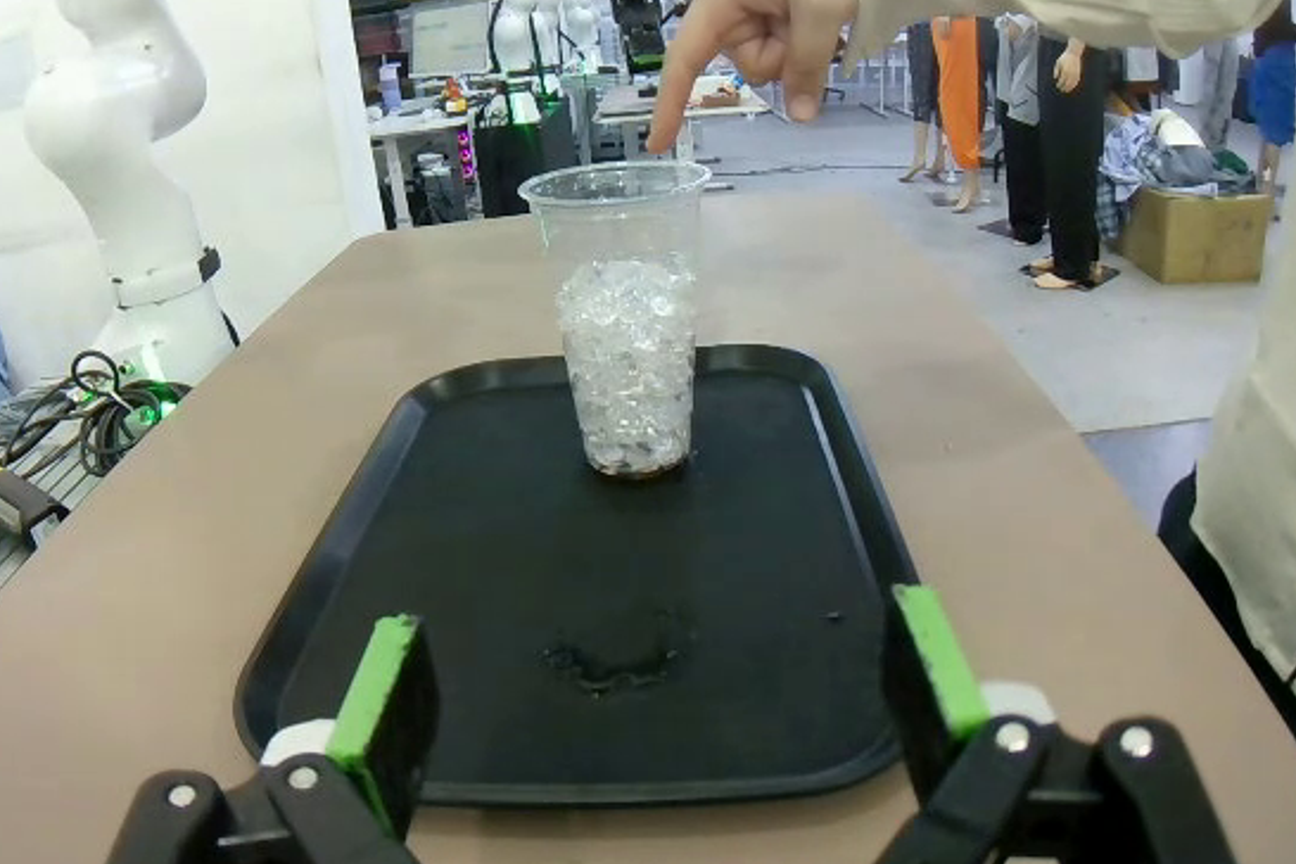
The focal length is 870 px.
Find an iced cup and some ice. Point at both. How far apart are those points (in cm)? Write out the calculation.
Iced cup: pixel (620, 219), depth ~ 35.6 cm
Ice: pixel (625, 307), depth ~ 37.5 cm
Gap in the image plane ~ 3.6 cm
Depth gap = 37.5 - 35.6 = 1.9 cm
Distance = sqrt(gap in the image plane**2 + depth gap**2) = sqrt(3.6**2 + 1.9**2) = 4.1 cm
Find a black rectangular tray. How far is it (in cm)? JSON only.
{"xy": [663, 639], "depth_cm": 30.8}
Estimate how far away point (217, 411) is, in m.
0.57
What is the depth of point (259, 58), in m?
1.77
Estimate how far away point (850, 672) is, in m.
0.27
